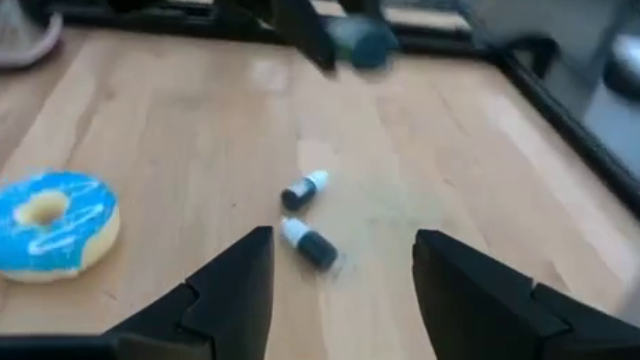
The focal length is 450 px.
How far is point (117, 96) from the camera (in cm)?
43.9
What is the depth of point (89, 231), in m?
0.271
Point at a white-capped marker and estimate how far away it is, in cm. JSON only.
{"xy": [313, 247], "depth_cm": 30.4}
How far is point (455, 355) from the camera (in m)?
0.084
